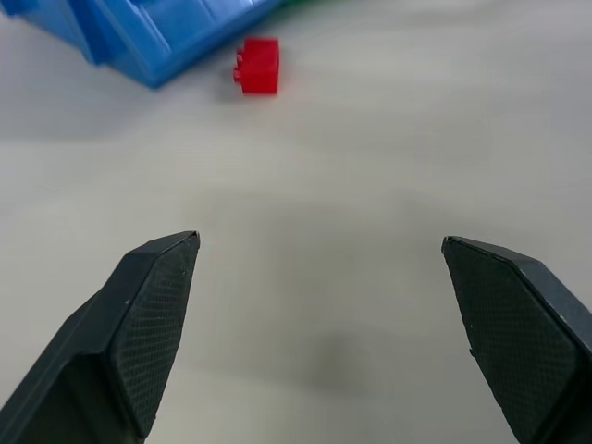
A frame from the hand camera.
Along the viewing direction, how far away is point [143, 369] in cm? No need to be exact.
Approximately 7 cm.
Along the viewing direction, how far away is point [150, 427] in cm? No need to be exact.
Approximately 7 cm.
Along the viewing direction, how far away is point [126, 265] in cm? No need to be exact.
Approximately 7 cm.
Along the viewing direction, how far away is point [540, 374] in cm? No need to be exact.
Approximately 6 cm.
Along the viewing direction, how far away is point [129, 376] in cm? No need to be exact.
Approximately 6 cm.
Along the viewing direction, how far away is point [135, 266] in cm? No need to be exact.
Approximately 7 cm.
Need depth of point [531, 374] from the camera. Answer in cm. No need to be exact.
Approximately 6 cm.
